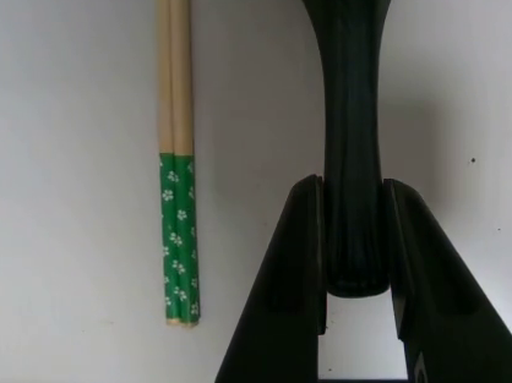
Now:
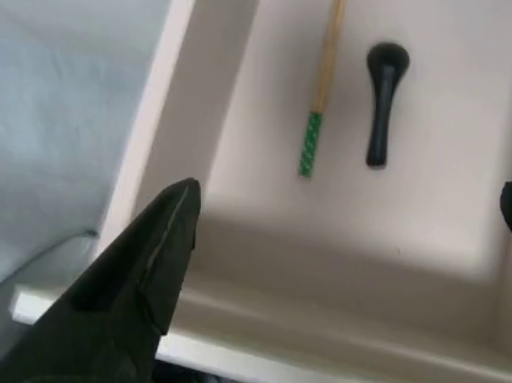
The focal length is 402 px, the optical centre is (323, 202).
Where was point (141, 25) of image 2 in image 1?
out of view
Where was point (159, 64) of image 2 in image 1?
out of view
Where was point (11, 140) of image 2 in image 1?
out of view
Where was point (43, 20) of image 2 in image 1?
out of view
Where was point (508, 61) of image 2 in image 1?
out of view
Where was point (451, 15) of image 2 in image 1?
out of view
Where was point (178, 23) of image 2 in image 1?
out of view
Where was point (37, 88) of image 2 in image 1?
out of view
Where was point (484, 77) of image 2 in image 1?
out of view
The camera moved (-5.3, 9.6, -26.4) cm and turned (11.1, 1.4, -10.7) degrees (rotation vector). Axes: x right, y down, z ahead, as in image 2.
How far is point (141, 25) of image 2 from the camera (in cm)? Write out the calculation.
Same point in image 1: out of view, so can't triangulate
Depth ~ 54.2 cm
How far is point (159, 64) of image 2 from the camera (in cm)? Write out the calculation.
Same point in image 1: out of view, so can't triangulate
Depth ~ 30.2 cm
